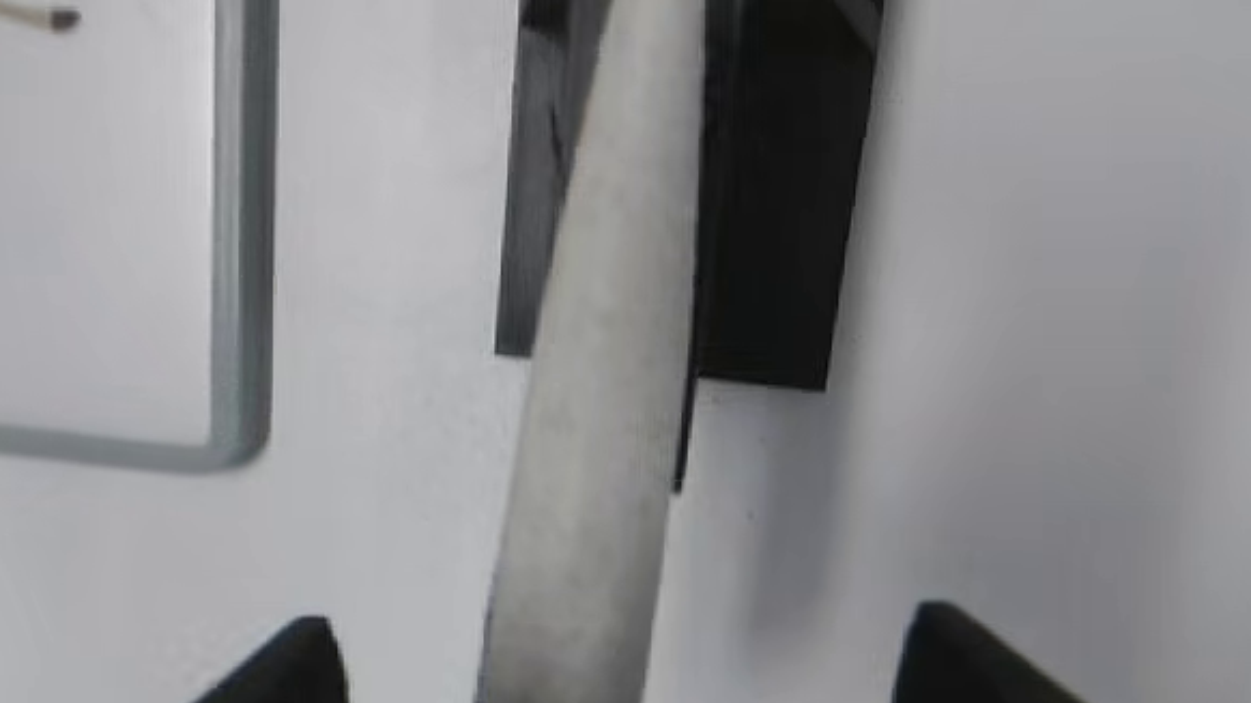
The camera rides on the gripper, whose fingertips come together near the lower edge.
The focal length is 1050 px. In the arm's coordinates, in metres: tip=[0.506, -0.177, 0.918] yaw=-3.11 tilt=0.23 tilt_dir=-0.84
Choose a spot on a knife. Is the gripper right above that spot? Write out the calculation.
Knife: pixel (577, 540)
Going straight down, the gripper lands at: (624, 698)
Offset right in the picture ~ -0.003 m
Offset up in the picture ~ 0.022 m
Picture right, in the arm's axes = (cos(yaw), sin(yaw)) = (cos(-3.11), sin(-3.11)) = (-1.000, -0.032)
Picture up, in the arm's axes = (-sin(yaw), cos(yaw)) = (0.032, -1.000)
Move = offset right * picture right + offset up * picture up = -0.003 * (-1.000, -0.032) + 0.022 * (0.032, -1.000) = (0.004, -0.022) m
Target = tip + move = (0.506, -0.177) + (0.004, -0.022) = (0.510, -0.199) m
Length of the move = sqrt(0.004**2 + (-0.022)**2) = 0.022 m
Lined up (within 0.02 m)? 0.022 >= 0.02, so no
